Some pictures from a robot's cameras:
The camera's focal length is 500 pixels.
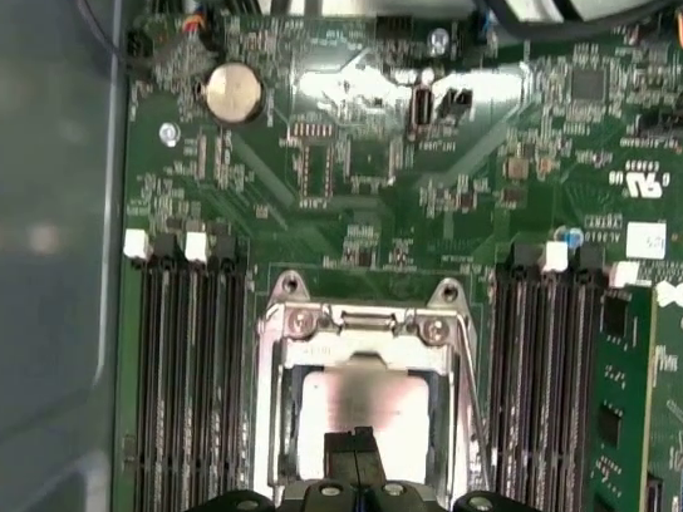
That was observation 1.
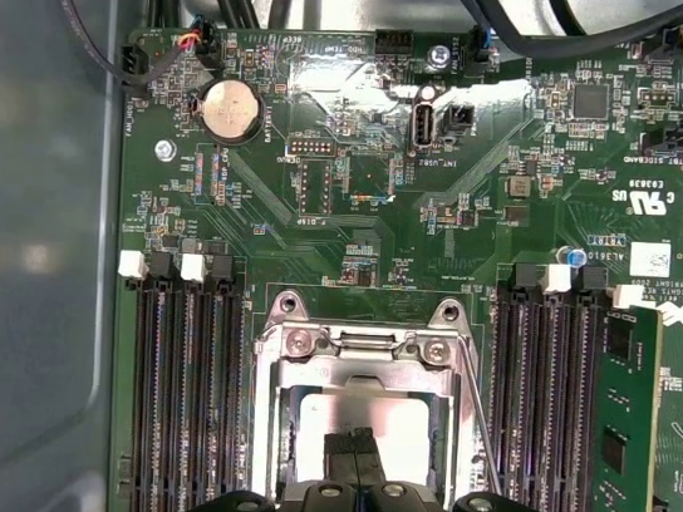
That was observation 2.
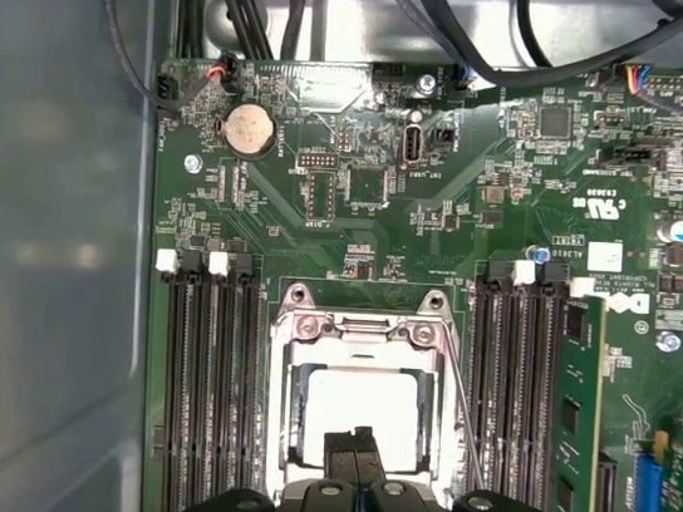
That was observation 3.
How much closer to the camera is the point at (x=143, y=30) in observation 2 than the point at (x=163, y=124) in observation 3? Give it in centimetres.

3.0 cm

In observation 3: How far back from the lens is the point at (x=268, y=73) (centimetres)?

approx. 20.3 cm

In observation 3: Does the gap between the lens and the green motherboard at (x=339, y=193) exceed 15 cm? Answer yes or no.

yes

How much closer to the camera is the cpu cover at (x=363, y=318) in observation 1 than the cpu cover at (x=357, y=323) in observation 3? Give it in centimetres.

2.8 cm

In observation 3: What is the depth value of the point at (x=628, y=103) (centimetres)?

approx. 20.1 cm

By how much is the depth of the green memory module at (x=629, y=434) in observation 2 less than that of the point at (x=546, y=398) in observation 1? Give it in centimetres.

2.4 cm

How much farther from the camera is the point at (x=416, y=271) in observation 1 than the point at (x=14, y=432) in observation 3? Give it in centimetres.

4.8 cm

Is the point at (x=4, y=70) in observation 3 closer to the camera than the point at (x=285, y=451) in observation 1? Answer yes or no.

yes

